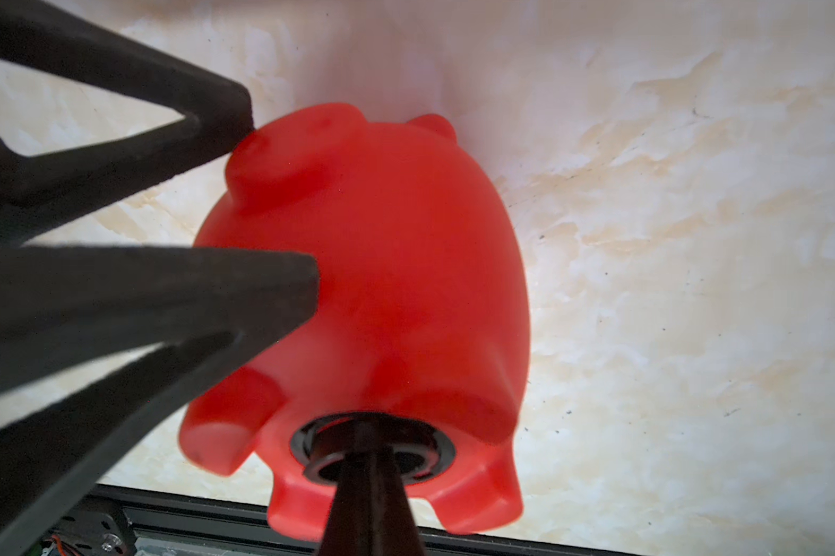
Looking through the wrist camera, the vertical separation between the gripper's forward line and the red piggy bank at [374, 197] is 6.4 centimetres up.
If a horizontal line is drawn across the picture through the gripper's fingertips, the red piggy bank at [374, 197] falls above it.
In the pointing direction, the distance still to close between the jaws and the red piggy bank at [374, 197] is 1.4 centimetres.
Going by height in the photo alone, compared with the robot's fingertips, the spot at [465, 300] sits higher.
